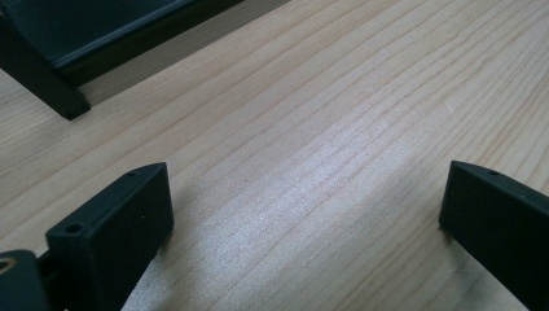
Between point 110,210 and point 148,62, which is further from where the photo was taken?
point 148,62

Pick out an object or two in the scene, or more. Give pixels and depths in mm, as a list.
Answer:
- rack (45,91): 129 mm

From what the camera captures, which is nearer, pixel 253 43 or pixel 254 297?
pixel 254 297

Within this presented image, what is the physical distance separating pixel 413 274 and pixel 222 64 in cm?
14.3

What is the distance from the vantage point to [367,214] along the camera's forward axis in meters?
0.12

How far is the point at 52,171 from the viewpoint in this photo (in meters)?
0.13

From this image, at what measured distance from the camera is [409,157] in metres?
0.13

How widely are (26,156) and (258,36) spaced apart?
0.460 ft

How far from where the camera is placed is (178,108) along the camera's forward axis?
0.15m

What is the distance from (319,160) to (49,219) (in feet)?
0.40

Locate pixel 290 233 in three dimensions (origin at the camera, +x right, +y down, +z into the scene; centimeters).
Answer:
(0.7, 3.2, 11.7)

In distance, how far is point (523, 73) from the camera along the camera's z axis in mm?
157

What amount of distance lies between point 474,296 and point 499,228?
4.6cm

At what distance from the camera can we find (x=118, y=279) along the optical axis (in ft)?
0.22

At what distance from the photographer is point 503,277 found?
0.07m

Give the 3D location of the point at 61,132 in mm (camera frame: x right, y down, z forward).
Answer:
(-110, -12, 144)

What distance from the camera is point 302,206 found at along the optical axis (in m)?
0.12

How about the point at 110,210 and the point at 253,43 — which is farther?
the point at 253,43
